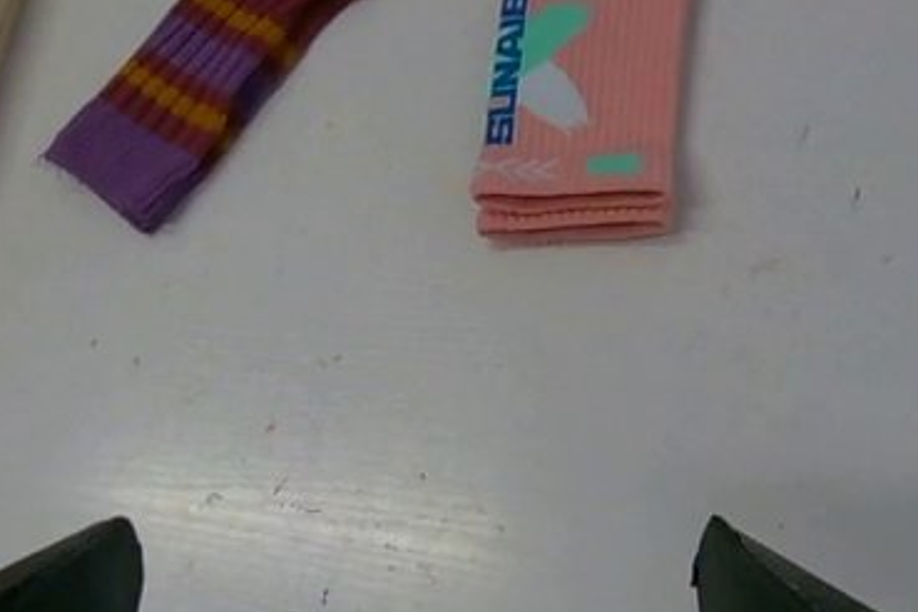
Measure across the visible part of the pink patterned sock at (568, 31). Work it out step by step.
True span ≈ 8.3 cm
Edge pixels: (501, 23), (686, 45)
Span in the image = √((686 − 501)² + (45 − 23)²) = 186 px
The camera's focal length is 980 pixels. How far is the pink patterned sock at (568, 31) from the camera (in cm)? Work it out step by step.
Distance from the camera = focal length × true span / span in the image = 980 × 8.3 / 186 = 43.7 cm
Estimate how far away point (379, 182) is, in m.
0.452
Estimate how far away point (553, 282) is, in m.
0.418
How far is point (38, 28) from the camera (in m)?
0.527
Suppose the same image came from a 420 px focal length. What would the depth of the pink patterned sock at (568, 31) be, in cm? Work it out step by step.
Distance from the camera = focal length × true span / span in the image = 420 × 8.3 / 186 = 18.7 cm
